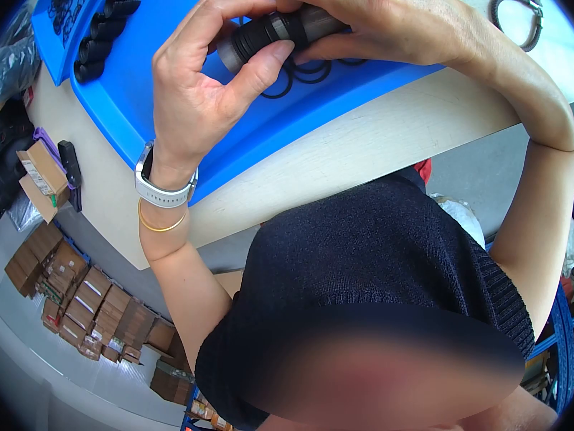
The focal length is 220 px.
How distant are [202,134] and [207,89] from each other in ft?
0.10

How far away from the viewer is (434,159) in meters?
0.88

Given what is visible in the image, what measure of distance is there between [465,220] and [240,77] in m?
1.19

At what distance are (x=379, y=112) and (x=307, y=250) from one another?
5.93 inches

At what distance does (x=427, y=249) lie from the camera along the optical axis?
150mm

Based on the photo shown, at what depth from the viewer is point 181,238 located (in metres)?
0.28

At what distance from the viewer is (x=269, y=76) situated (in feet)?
0.36

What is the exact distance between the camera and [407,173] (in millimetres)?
343

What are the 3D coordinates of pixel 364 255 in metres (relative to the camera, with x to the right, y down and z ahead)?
(0.069, 0.036, 0.185)

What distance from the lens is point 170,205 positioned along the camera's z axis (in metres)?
0.19

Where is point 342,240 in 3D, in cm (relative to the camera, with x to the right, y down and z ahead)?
(5.2, 2.4, 20.4)

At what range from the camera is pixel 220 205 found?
0.982ft

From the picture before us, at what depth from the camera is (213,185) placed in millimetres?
233

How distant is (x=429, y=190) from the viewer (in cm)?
97.2

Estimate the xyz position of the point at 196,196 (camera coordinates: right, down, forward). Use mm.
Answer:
(-108, -23, 248)

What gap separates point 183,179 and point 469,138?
287 mm

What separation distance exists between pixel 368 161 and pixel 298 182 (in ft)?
0.27
